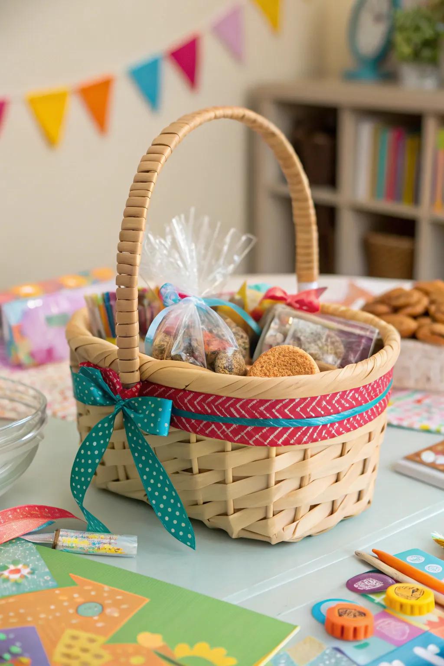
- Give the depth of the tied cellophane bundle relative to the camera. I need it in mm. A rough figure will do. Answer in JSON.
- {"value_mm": 1139}
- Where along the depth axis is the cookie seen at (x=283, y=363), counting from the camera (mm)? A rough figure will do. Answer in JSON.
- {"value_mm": 1015}
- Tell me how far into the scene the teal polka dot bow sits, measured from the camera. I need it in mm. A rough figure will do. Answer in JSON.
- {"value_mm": 1004}
